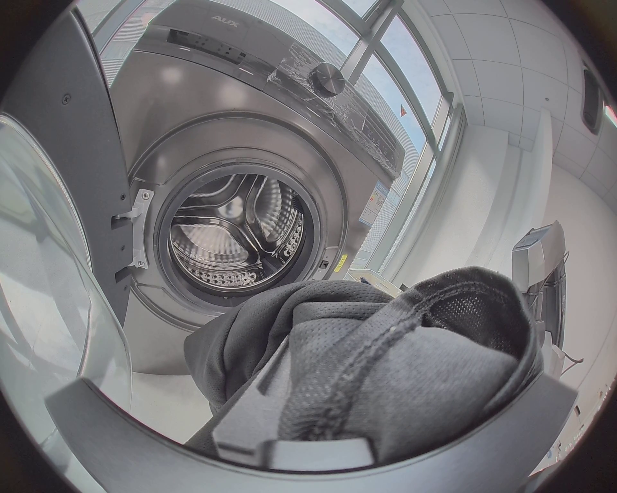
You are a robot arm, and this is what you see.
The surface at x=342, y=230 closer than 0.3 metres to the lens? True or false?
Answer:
false
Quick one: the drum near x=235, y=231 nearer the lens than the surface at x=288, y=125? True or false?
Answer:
false
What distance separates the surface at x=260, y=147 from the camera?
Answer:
0.228 metres
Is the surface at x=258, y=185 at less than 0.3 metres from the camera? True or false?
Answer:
false
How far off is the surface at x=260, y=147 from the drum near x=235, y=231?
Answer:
0.382 metres
